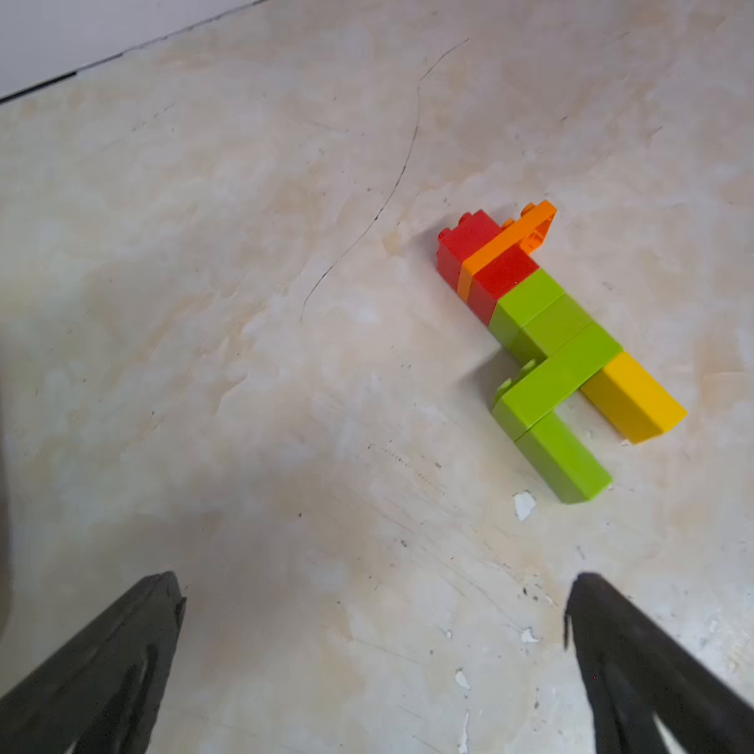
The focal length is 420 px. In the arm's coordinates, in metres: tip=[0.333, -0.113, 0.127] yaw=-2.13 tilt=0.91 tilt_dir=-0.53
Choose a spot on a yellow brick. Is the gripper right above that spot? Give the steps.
Yellow brick: at (622, 391)
Spot straight below the gripper: (374, 585)
Error right in the picture ≈ 0.122 m
Error up in the picture ≈ 0.079 m
Picture right, in the arm's axes = (cos(yaw), sin(yaw)) = (cos(-2.13), sin(-2.13)) = (-0.531, -0.848)
Picture up, in the arm's axes = (-sin(yaw), cos(yaw)) = (0.848, -0.531)
Move = error right × picture right + error up × picture up = 0.122 × (-0.531, -0.848) + 0.079 × (0.848, -0.531) = (0.002, -0.145) m
New position = tip + move = (0.333, -0.113) + (0.002, -0.145) = (0.335, -0.258) m
Distance to move = √(0.002² + (-0.145)²) = 0.145 m
Lined up (within 0.02 m)? 0.145 ≥ 0.02, so no
